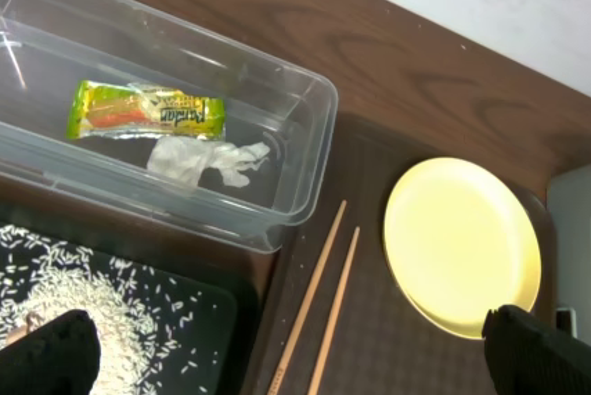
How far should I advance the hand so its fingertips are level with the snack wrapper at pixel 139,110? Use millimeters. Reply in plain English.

Measured along the approach axis, the fingertips are short of the snack wrapper at pixel 139,110 by 321 millimeters.

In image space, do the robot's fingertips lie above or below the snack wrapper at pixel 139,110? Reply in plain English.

In the 2D image, the robot's fingertips are below the snack wrapper at pixel 139,110.

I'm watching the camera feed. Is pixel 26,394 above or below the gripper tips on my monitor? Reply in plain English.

In the photo, pixel 26,394 is below the gripper tips.

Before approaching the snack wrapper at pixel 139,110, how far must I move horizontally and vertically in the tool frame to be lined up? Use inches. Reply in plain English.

The in-plane displacement from the gripper axis to the snack wrapper at pixel 139,110 amounts to 5.4 inches left and 2.2 inches down.

